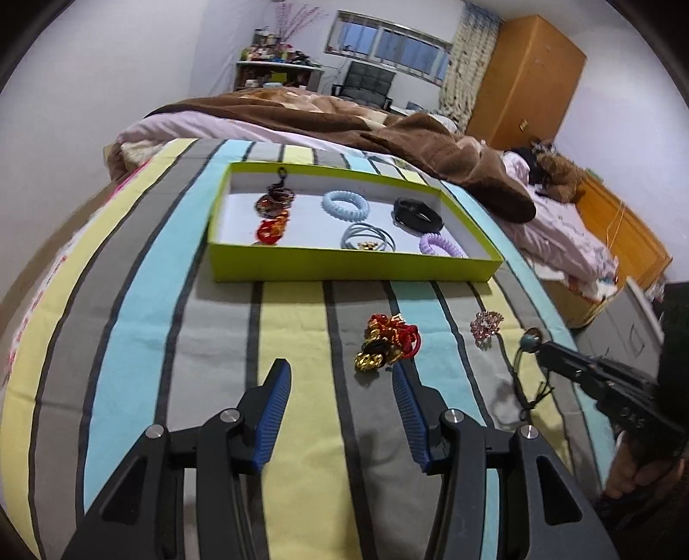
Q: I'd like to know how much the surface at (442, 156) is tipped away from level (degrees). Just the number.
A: 36
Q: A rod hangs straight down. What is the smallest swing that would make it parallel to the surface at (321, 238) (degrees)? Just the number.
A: 89
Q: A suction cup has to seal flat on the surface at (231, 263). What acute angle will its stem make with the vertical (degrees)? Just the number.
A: 90
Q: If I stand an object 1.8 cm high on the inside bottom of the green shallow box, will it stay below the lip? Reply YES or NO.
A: YES.
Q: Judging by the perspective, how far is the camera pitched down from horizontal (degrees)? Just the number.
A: 43
